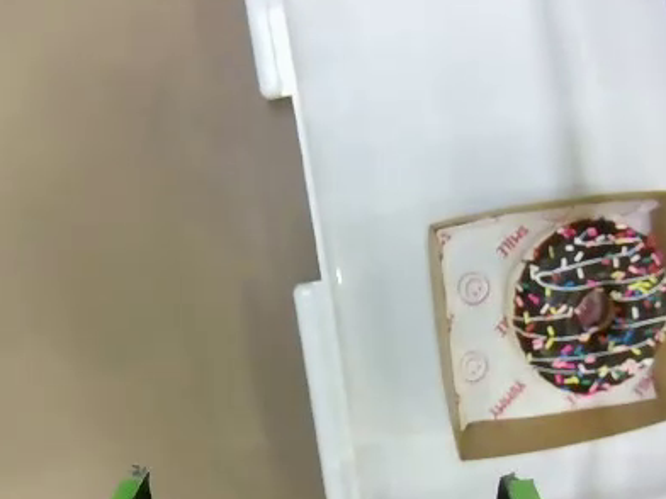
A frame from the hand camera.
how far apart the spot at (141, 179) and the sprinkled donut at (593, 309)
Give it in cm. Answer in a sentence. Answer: The segment joining the spot at (141, 179) and the sprinkled donut at (593, 309) has a length of 26.1 cm.
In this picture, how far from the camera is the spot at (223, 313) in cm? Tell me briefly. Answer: The spot at (223, 313) sits 35.0 cm from the camera.
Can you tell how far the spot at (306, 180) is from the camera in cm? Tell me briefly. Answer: The spot at (306, 180) is at a depth of 31.5 cm.
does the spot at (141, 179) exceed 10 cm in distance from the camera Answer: Yes
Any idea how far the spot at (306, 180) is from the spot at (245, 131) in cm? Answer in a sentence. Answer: The spot at (306, 180) and the spot at (245, 131) are 5.3 cm apart.
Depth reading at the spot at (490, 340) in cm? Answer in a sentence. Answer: In this image, the depth of the spot at (490, 340) is roughly 33.3 cm.
